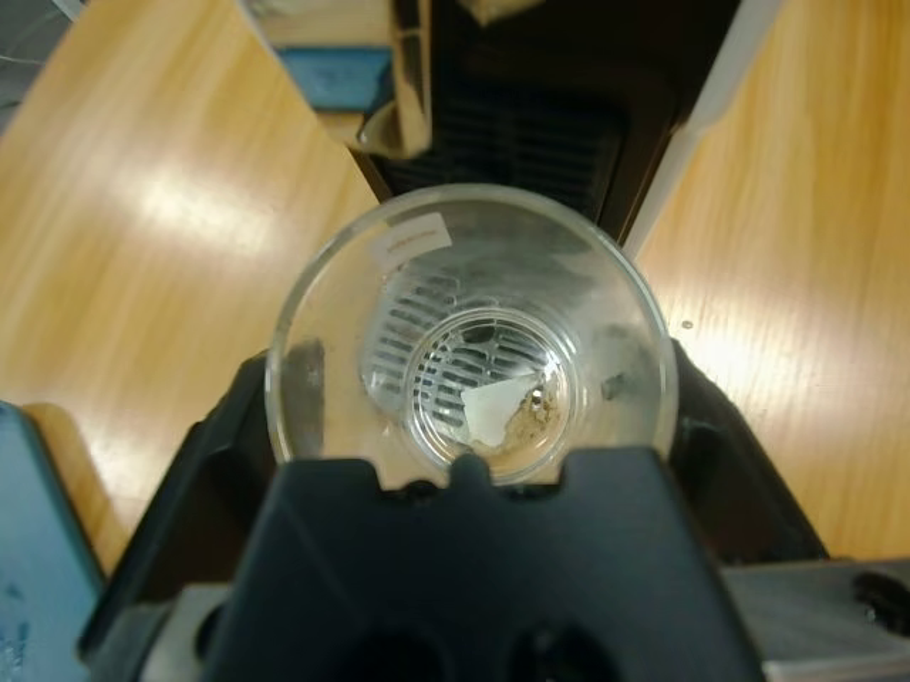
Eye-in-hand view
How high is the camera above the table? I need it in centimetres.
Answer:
18.7
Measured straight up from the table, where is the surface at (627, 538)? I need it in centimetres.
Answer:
13.3
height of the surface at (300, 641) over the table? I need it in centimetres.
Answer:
14.2
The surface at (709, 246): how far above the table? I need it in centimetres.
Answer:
0.0
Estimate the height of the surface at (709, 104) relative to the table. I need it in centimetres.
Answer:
11.5
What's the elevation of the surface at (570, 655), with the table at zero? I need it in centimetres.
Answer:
13.7
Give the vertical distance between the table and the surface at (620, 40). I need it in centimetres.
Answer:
12.7
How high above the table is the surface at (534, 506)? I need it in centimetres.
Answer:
13.2
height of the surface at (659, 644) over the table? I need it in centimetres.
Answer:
14.0
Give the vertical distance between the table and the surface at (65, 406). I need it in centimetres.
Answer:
0.0
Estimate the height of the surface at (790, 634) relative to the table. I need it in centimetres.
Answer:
13.3
